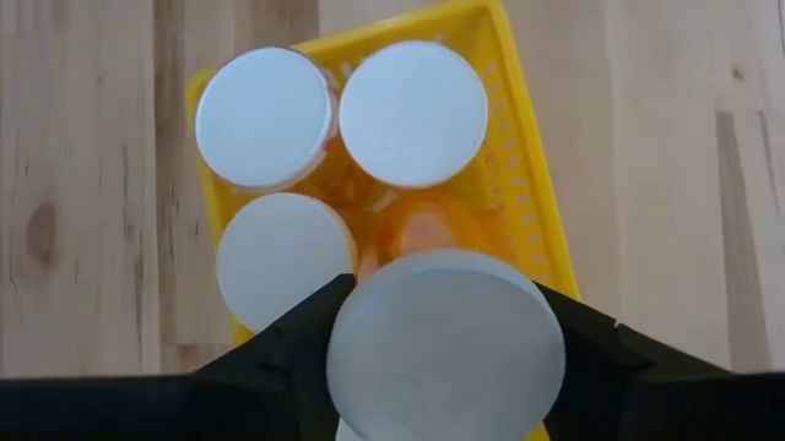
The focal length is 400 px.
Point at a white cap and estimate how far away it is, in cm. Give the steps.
Location: (412, 114)
Endpoints: (339, 114), (486, 114)
Apparent size = 486 - 339 = 147 px
Actual size ~ 4.4 cm
Distance = focal length * actual size / apparent size = 400 * 4.4 / 147 = 12.0 cm
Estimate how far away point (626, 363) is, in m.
0.061
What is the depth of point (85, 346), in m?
0.202
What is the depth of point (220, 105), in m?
0.125
